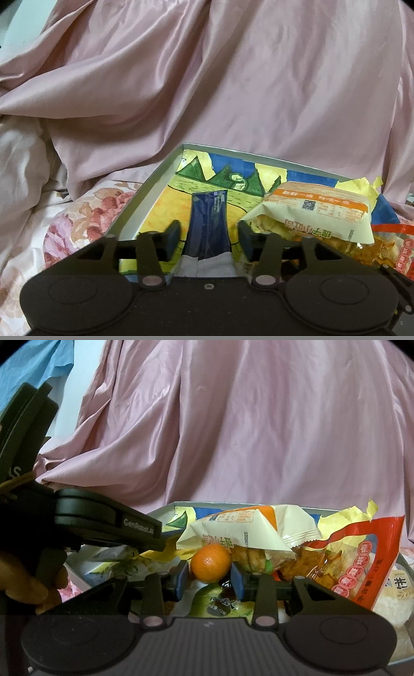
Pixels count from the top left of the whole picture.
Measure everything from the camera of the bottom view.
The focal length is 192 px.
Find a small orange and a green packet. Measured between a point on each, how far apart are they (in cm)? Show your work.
Small orange: pixel (210, 564), depth ≈ 13.9 cm
Green packet: pixel (222, 604), depth ≈ 14.0 cm
Difference across the image ≈ 3.4 cm
Depth difference = 14.0 - 13.9 = 0.1 cm
Distance = √(difference across the image² + depth difference²) = √(3.4² + 0.1²) = 3.4 cm
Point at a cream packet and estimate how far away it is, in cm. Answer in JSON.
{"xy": [246, 531], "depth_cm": 14.3}
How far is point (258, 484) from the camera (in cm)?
40.4
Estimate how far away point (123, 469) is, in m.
0.337
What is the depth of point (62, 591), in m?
0.224
